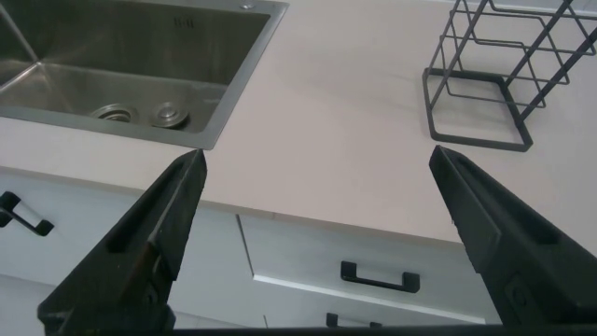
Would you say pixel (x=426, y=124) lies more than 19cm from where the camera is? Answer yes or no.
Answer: yes
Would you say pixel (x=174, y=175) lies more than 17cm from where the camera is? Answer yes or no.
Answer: no
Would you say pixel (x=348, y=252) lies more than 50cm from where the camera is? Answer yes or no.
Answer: no
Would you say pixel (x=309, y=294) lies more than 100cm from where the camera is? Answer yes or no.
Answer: no
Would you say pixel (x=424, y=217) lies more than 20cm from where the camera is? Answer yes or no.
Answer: yes
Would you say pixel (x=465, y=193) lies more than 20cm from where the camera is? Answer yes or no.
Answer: no
